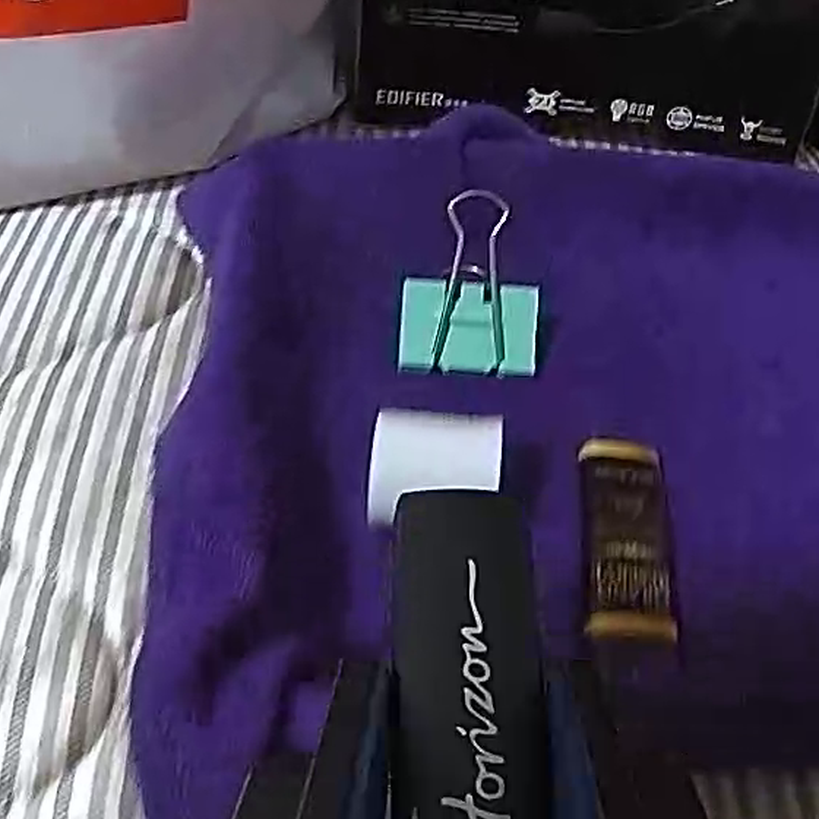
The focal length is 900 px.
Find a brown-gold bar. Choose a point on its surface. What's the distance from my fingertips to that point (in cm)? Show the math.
Where the fingertips would meet: at (464, 691), depth ≈ 13.1 cm
Brown-gold bar: at (626, 540), depth ≈ 22.2 cm
Ahead = object depth - fingertip depth = 22.2 - 13.1 = 9.1 cm
Right of the fingertips ≈ 4.0 cm
Down from the fingertips ≈ -1.4 cm
Distance = sqrt(ahead^2 + right^2 + down^2) = sqrt(9.1^2 + 4.0^2 + (-1.4)^2) = 10.0 cm
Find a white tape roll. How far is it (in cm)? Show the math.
Location: (438, 458)
Opposite edges: (367, 468), (500, 474)
Size in the image = sqrt((500 - 367)^2 + (474 - 468)^2) = 133 px
Real size ≈ 3.2 cm
Distance = focal length * real size / size in the image = 900 * 3.2 / 133 = 21.7 cm
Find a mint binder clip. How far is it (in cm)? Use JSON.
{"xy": [468, 321], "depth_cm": 26.5}
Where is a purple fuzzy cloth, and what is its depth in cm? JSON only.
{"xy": [771, 376], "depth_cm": 28.5}
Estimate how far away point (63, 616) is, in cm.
20.9
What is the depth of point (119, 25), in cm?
24.9
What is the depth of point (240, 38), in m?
0.289
